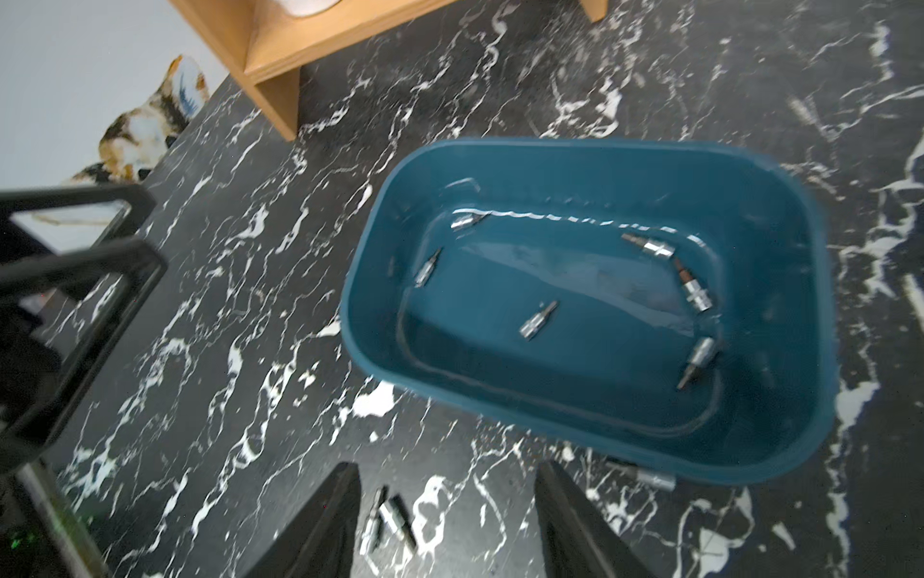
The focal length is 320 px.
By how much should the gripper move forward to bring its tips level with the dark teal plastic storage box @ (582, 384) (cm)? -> 10.5
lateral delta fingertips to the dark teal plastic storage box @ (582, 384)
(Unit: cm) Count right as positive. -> 8.8
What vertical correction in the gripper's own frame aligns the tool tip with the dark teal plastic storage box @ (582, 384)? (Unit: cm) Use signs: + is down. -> 5.9
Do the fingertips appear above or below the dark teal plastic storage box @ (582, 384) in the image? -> below
